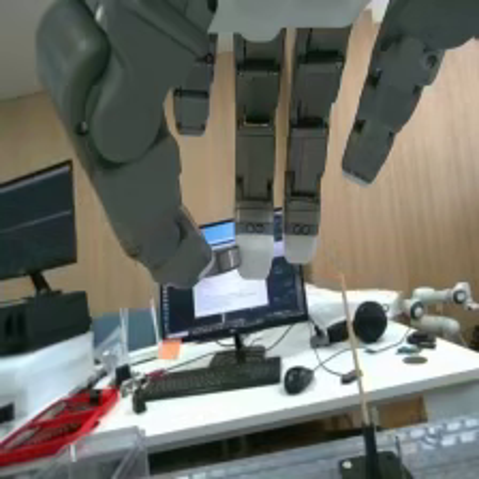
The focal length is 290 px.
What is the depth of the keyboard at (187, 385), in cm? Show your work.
Real size ≈ 41.1 cm
Opposite edges: (133, 397), (278, 367)
Size in the image = √((278 - 133)² + (397 - 367)²) = 148 px
Distance = focal length × real size / size in the image = 290 × 41.1 / 148 = 80.5 cm
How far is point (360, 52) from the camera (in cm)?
261.4
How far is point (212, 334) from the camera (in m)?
1.041
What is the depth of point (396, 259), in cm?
248.0
